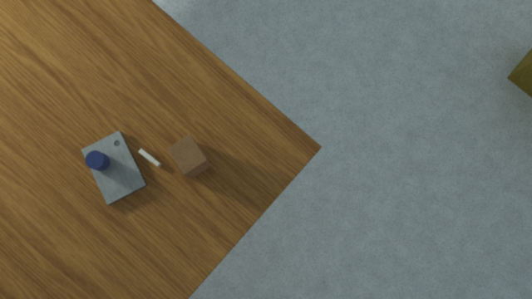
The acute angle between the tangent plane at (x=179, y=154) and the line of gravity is 90 deg.
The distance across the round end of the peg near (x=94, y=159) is 4.1 cm.
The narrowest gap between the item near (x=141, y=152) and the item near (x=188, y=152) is 3.6 cm.
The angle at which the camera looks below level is 80 deg.
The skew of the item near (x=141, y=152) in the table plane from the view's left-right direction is 37 deg.
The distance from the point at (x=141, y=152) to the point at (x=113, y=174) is 8.0 cm.
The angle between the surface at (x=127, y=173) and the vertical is 90 deg.
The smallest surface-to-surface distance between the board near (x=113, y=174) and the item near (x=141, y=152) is 1.6 cm.
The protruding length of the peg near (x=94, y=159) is 4.1 cm.
